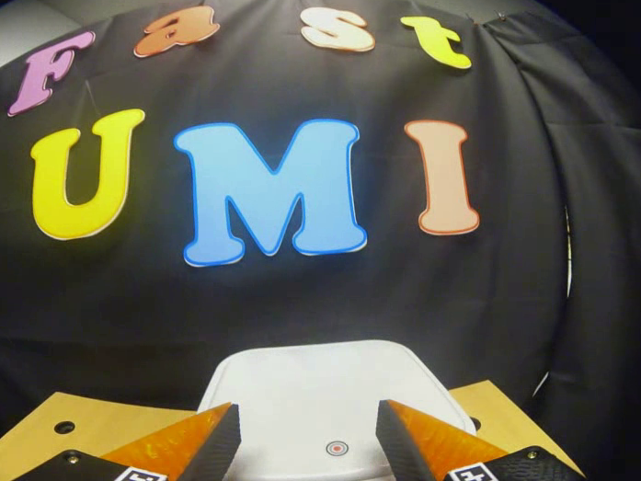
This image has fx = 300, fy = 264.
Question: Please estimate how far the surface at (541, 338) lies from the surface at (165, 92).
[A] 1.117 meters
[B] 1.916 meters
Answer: A

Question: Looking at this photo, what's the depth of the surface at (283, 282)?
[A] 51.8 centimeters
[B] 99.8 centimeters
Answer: A

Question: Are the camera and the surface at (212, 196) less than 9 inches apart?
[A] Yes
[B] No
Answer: B

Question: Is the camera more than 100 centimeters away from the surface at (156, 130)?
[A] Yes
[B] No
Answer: B

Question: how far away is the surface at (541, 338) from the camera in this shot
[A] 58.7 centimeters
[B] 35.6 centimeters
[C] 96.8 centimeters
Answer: A

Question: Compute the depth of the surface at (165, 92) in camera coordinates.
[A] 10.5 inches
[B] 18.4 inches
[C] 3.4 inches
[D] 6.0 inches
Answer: B

